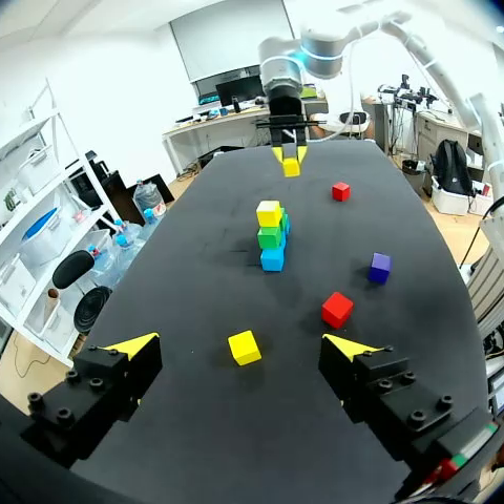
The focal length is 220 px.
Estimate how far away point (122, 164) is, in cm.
213.5
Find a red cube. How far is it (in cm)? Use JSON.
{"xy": [336, 309], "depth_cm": 25.0}
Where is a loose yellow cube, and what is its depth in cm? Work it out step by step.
Position in the image: (245, 348)
Endpoints: (231, 353), (257, 343)
Span in pixels = √((257 - 231)² + (353 - 343)²) = 28 px
Real span ≈ 3.3 cm
Distance = focal length · real span / span in pixels = 220 · 3.3 / 28 = 25.9 cm
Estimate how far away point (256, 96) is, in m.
2.45
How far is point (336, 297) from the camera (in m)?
0.26
